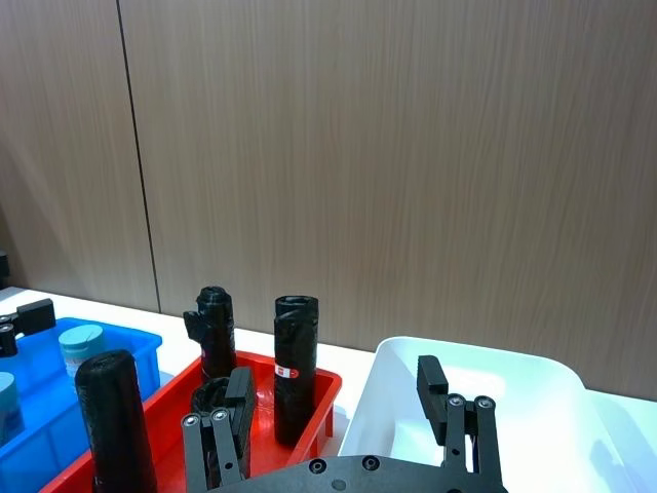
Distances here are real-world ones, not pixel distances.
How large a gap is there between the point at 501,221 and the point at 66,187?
2.395 feet

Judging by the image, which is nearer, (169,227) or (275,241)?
(275,241)

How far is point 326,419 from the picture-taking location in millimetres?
446

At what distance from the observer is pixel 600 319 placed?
51.3 cm

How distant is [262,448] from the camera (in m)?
0.442

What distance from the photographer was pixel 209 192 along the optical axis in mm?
641

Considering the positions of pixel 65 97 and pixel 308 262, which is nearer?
pixel 308 262

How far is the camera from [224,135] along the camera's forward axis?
23.79 inches

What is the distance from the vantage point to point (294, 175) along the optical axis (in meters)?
0.588

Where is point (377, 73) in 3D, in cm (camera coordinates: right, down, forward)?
(6.4, -22.1, 51.2)

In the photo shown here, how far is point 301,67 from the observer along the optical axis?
21.27 inches

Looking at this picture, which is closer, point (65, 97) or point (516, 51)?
point (516, 51)

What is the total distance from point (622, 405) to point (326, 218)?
1.513 feet

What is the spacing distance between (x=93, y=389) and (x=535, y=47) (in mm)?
547

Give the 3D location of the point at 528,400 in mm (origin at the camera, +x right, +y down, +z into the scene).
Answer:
(213, 162, 425)

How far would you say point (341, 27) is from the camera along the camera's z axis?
1.671 feet

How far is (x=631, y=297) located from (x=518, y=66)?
1.027ft

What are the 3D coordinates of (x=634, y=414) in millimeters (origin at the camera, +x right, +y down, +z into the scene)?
(388, 210, 504)

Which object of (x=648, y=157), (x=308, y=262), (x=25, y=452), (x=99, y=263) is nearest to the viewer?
(x=25, y=452)

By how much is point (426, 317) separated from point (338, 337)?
0.476 feet

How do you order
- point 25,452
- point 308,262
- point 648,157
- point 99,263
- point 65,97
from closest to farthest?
1. point 25,452
2. point 648,157
3. point 308,262
4. point 65,97
5. point 99,263

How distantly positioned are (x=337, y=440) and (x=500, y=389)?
189 millimetres

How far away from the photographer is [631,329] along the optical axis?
1.655ft
